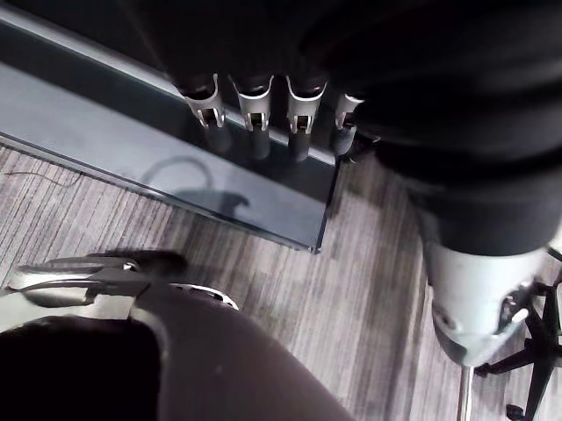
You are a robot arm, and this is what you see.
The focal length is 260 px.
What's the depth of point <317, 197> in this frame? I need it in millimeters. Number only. 596
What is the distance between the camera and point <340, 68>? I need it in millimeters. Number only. 64
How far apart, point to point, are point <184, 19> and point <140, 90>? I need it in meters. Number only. 0.480
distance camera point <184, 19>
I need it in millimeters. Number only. 65
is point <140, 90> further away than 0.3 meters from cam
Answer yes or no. Yes
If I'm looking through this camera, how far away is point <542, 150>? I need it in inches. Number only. 2.3
